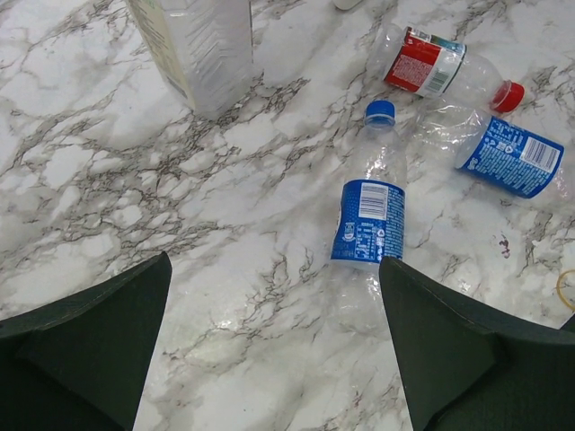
from the camera's view, the blue label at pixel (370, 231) is, relative to the red cap at pixel (509, 94), on the left.
As the camera sees it, getting the red cap at pixel (509, 94) to the blue cap at pixel (380, 111) takes a move of 15.3 centimeters to the left, 2.9 centimeters down and 3.0 centimeters back.
The way the blue label must go, vertically in the frame, to land at the red cap at pixel (509, 94) is up.
